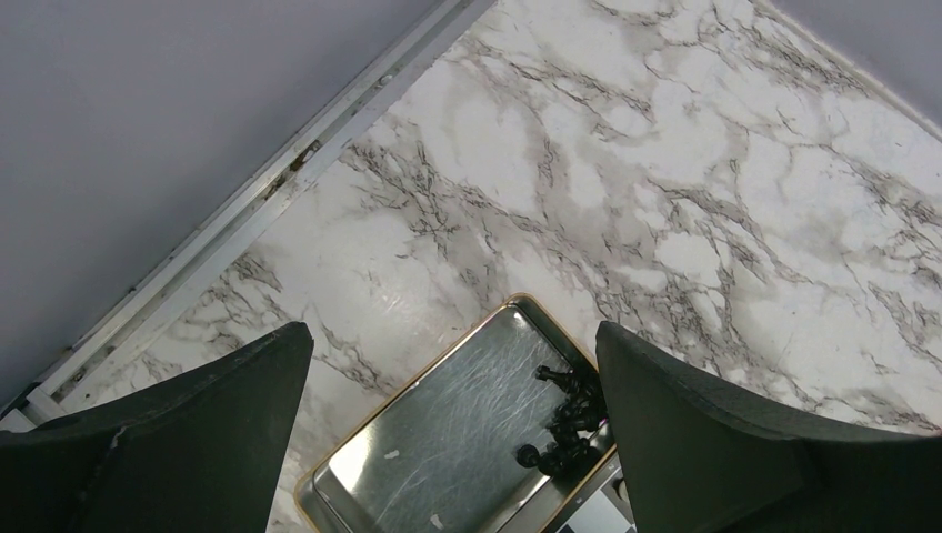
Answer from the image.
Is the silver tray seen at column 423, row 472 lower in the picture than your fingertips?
Yes.
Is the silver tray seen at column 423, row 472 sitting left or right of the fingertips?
It's left for the silver tray.
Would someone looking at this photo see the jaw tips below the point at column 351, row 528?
No.
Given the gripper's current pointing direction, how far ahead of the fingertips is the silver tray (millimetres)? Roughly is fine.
The silver tray is 25mm ahead.
